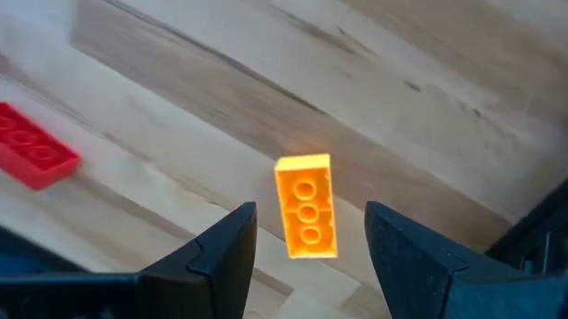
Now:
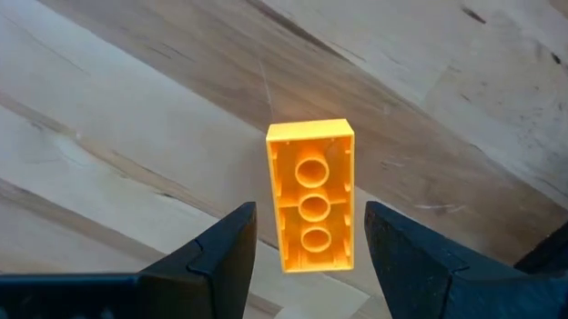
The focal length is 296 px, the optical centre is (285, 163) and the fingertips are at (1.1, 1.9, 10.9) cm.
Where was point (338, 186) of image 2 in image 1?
[322, 199]
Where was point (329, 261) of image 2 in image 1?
[321, 251]
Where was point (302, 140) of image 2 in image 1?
[297, 170]
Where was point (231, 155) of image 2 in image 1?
[254, 176]
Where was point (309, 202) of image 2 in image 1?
[305, 209]
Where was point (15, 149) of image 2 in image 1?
[122, 171]
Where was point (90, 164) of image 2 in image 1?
[165, 182]
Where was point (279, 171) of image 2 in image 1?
[284, 189]
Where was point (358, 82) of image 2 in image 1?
[337, 129]
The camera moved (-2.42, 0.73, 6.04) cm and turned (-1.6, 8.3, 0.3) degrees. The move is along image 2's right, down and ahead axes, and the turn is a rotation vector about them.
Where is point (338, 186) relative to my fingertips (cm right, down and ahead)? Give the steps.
Match in image 1: (322, 199)
Lens distortion: small
Corrected for the turn = (322, 199) rotated by (1.6, -8.3, -0.3) degrees = (279, 190)
Disparity in x = 279 - 338 = -59 px
Pixels from centre = 279 - 285 = -6 px
Depth = (focal length · move right - pixels from centre · move ahead) / disparity = (296 · (-2.42) - (-6) · 6.04) / (-59) = (-716.32 - (-36.24)) / (-59) = -680.08 / (-59) = 11.5 cm
Right of the camera = (x - centre x) · depth / focal length = (338 - 285) · 11.5 / 296 = 2.1 cm
Down from the camera = (y - centre y) · depth / focal length = (186 - 163) · 11.5 / 296 = 0.9 cm
From the fingertips = (right, down, depth) - fingertips = (2.1, 0.9, 11.5) - (1.1, 1.9, 10.9) = (1.0, -1.0, 0.6) cm
Would closing now pinch that exact spot? maybe
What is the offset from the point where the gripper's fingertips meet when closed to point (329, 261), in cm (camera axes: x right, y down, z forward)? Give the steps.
Match in image 1: (321, 251)
Lens distortion: small
Corrected for the turn = (321, 251) rotated by (1.6, -8.3, -0.3) degrees = (278, 241)
Disparity in x = 278 - 329 = -51 px
Pixels from centre = 278 - 285 = -7 px
Depth = (focal length · move right - pixels from centre · move ahead) / disparity = (296 · (-2.42) - (-7) · 6.04) / (-51) = (-716.32 - (-42.28)) / (-51) = -674.04 / (-51) = 13.2 cm
Right of the camera = (x - centre x) · depth / focal length = (329 - 285) · 13.2 / 296 = 2.0 cm
Down from the camera = (y - centre y) · depth / focal length = (261 - 163) · 13.2 / 296 = 4.4 cm
From the fingertips = (right, down, depth) - fingertips = (2.0, 4.4, 13.2) - (1.1, 1.9, 10.9) = (0.9, 2.5, 2.3) cm
Would closing now pinch that exact spot? no
